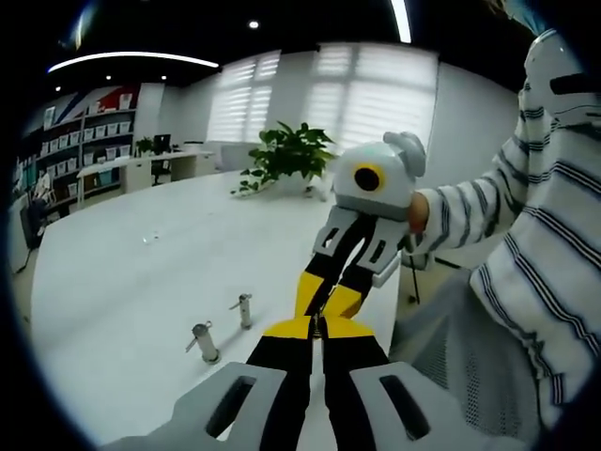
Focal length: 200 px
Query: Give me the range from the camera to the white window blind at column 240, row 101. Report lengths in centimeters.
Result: 289.9 cm
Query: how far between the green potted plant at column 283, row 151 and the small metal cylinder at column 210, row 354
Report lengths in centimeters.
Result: 82.4 cm
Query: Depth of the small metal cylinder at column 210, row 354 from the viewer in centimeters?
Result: 18.5 cm
